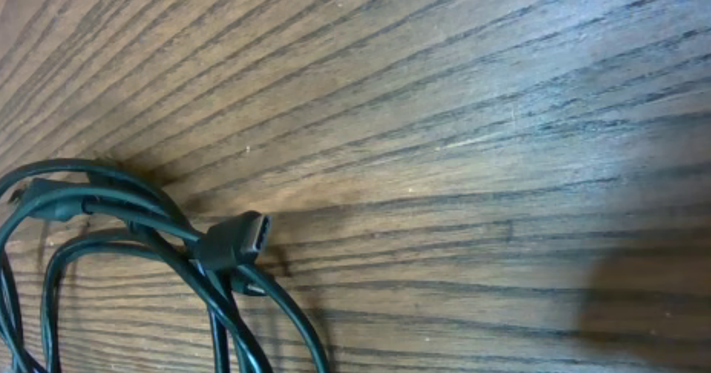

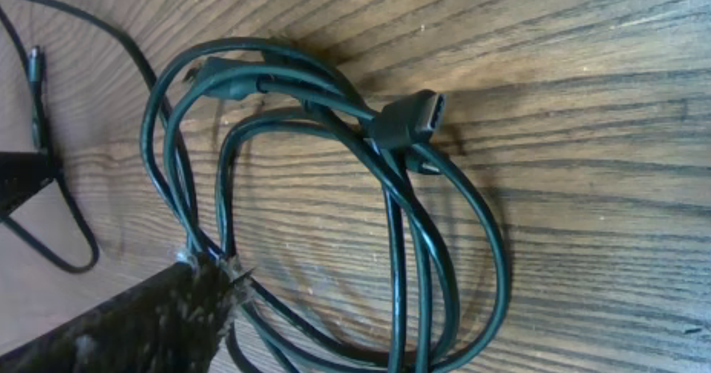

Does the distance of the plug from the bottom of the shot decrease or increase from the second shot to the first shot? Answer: decrease
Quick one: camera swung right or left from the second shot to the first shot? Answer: right
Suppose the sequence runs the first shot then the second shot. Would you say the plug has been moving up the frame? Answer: yes
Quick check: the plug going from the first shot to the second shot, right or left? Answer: right
